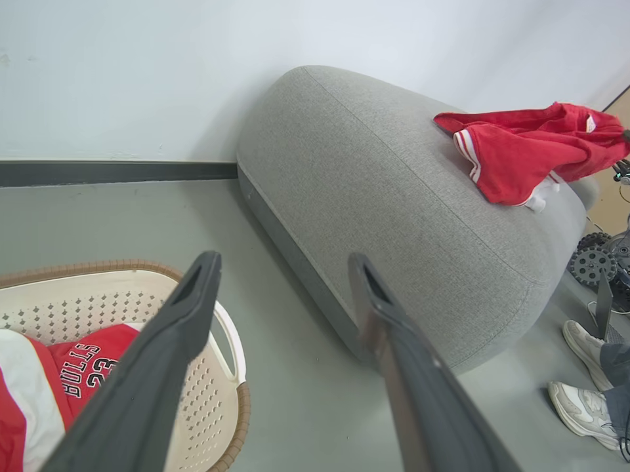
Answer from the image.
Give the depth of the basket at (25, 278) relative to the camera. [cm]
Around 24.9 cm.

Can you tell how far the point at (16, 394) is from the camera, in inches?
I'd say 9.6 in.

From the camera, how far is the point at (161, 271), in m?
Depth: 0.335 m.

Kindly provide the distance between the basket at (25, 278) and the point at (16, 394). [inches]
It comes to 4.2 in.

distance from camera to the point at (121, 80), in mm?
I'd estimate 447 mm.

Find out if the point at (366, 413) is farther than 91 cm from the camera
no

